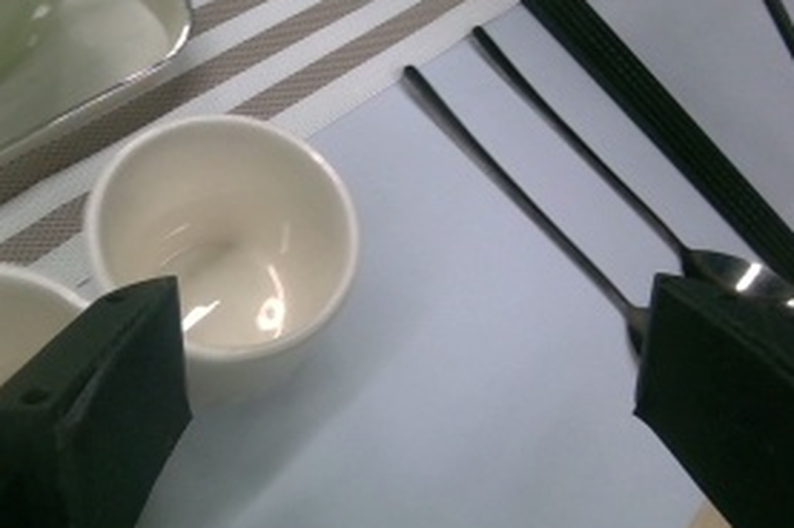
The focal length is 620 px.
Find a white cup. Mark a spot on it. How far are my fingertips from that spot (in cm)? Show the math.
Where the fingertips would meet: at (406, 313), depth ≈ 11.4 cm
White cup: at (225, 242), depth ≈ 20.3 cm
Ahead = object depth - fingertip depth = 20.3 - 11.4 = 8.9 cm
Right of the fingertips ≈ -5.2 cm
Down from the fingertips ≈ -1.7 cm
Total distance = √(ahead² + right² + down²) = √(8.9² + (-5.2)² + (-1.7)²) = 10.4 cm
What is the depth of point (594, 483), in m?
0.216
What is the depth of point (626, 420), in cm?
22.8
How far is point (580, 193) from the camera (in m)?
0.263
